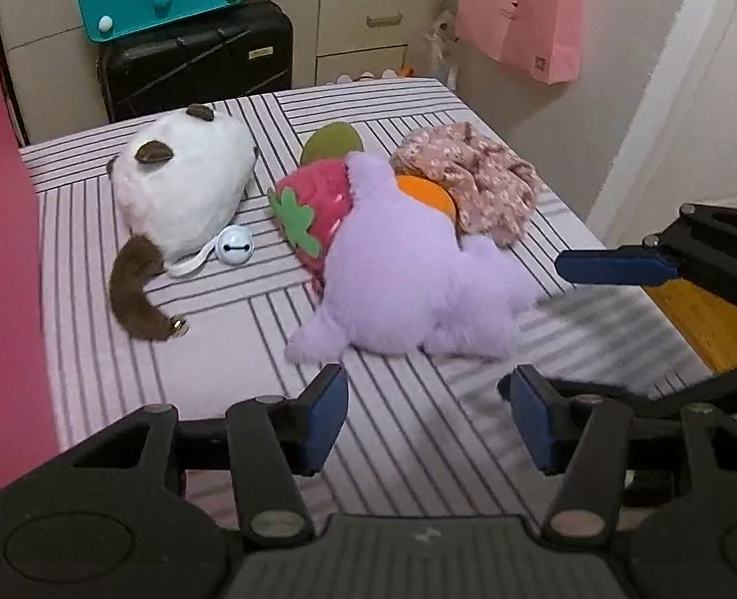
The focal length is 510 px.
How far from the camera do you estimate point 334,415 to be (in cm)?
13.8

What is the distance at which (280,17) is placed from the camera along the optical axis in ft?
2.63

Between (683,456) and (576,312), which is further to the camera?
(576,312)

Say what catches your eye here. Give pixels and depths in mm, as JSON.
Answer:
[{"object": "strawberry plush", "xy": [313, 200], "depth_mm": 255}, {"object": "striped desk", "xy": [159, 375], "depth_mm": 226}, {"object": "purple plush", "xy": [412, 286], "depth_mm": 225}]

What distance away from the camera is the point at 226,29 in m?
0.76

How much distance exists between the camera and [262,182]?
319 millimetres

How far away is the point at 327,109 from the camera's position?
381mm

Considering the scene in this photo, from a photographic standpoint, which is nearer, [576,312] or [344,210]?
[344,210]

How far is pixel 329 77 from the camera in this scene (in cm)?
118.0

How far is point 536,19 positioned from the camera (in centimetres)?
78.8

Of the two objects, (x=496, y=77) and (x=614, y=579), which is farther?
(x=496, y=77)

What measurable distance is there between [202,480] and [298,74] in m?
1.12

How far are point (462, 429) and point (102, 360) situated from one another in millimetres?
175

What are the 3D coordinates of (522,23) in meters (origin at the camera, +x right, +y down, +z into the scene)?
(0.280, -0.516, 0.828)

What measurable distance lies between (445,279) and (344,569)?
0.18 meters

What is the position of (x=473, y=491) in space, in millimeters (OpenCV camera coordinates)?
(43, 83, 206)

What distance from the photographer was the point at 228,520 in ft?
0.62

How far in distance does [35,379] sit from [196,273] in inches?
4.18
